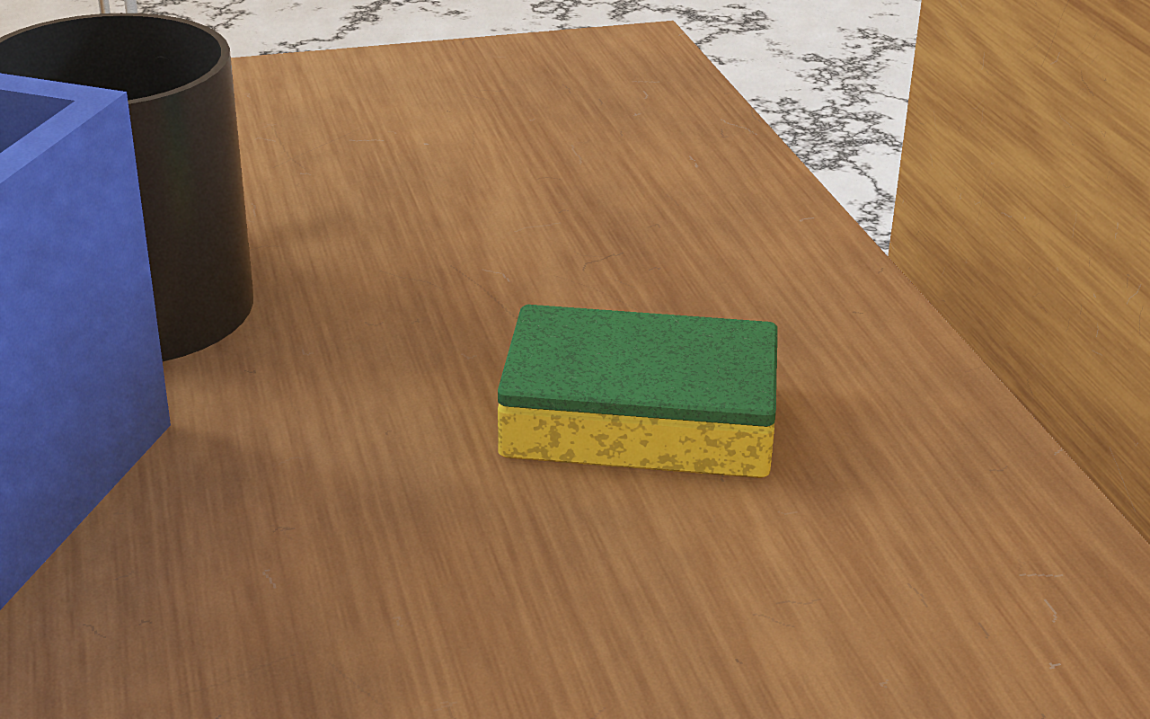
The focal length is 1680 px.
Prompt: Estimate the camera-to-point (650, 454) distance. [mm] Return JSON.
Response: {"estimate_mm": 542}

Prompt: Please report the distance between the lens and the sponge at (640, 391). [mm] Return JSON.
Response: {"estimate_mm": 538}

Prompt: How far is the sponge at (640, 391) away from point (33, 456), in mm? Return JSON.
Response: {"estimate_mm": 186}

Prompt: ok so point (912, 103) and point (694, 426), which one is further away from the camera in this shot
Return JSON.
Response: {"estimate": "point (912, 103)"}

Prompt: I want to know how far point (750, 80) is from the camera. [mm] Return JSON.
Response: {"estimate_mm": 2444}

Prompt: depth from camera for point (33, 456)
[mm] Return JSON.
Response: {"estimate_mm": 487}

